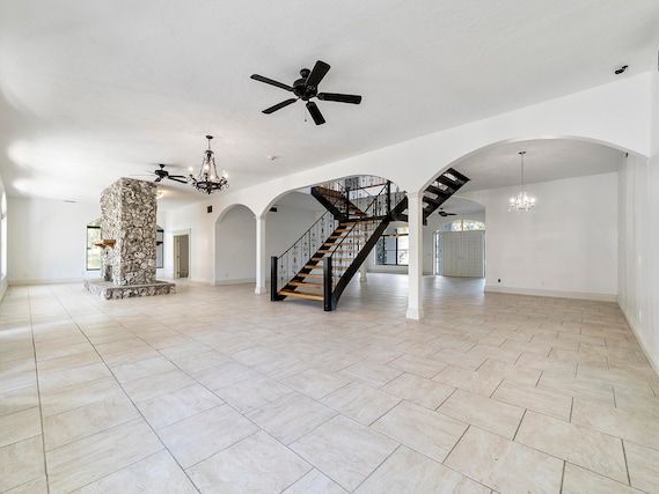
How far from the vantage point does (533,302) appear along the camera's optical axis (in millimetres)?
7100

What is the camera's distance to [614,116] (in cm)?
340

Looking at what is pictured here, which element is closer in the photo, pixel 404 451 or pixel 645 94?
pixel 404 451

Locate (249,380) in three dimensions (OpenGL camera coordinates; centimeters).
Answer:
(-73, -121, -285)

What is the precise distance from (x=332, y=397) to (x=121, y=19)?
3.50 meters

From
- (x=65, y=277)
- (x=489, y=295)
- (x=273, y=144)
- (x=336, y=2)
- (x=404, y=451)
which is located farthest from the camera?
(x=65, y=277)

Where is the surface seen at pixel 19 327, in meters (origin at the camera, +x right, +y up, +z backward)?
(-4.68, -1.22, -4.75)

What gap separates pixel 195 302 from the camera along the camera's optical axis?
708 cm

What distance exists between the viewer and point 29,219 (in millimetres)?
10854

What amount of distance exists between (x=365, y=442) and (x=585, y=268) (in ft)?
26.8

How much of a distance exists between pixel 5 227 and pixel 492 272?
14.7 m

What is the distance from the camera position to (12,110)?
13.7ft

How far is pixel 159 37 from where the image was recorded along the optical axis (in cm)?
275

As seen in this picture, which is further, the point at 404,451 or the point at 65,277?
the point at 65,277

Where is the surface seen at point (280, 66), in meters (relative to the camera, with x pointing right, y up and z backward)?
(-0.49, 1.83, -3.17)

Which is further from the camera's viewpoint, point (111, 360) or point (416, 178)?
point (416, 178)

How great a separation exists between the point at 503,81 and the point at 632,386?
127 inches

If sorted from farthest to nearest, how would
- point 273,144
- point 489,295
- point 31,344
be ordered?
point 489,295
point 273,144
point 31,344

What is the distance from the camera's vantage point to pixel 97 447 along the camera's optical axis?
188cm

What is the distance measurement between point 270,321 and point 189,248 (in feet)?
27.0

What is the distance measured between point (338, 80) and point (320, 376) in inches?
121

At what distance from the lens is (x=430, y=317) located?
5473 millimetres

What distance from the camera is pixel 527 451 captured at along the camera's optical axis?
184 cm
